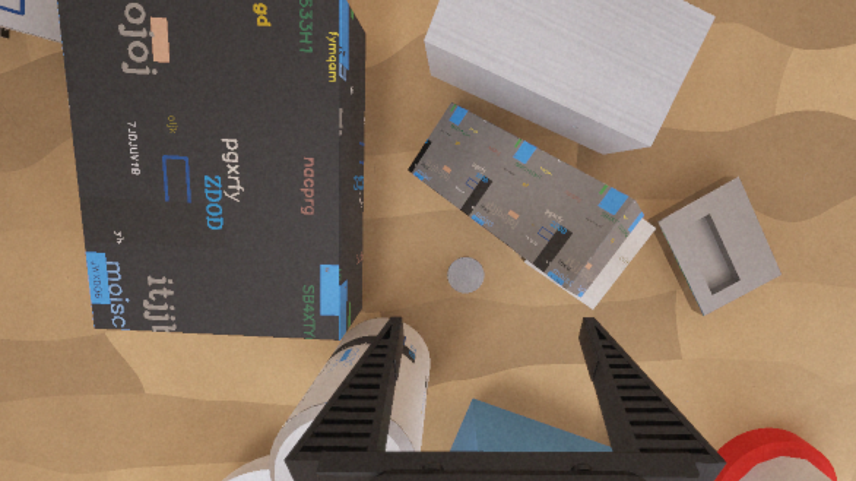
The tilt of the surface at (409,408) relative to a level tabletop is 90°.
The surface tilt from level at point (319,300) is 0°.
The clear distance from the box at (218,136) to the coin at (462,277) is 0.06 m.
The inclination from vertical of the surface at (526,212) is 48°.
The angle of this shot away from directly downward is 9°.
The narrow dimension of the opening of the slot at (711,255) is 0.02 m.
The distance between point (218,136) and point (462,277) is 0.16 m.
